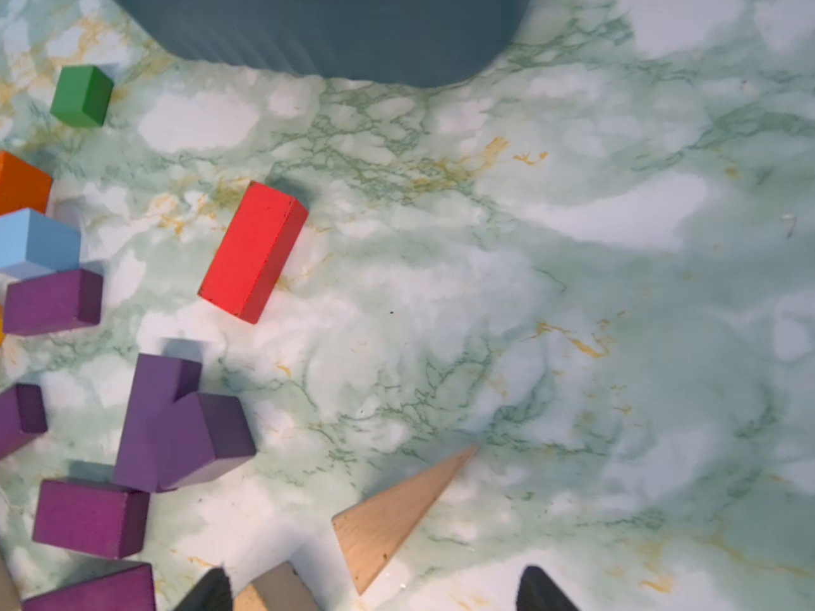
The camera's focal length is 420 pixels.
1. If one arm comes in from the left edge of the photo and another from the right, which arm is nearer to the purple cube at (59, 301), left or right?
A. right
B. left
B
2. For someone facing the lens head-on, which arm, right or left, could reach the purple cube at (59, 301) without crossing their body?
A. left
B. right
B
